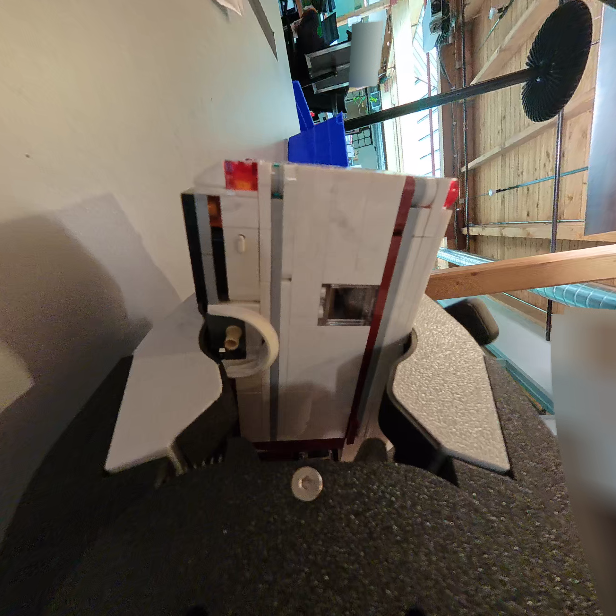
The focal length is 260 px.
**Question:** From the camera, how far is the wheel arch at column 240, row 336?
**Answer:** Maybe 9.2cm.

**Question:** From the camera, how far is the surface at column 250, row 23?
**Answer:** Maybe 34.7cm.

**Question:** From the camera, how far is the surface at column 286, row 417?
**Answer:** Maybe 10.8cm.

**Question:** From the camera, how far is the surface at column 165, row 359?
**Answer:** Maybe 8.2cm.

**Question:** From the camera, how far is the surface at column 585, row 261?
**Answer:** Maybe 154.4cm.

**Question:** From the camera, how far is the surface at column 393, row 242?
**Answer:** Maybe 7.8cm.

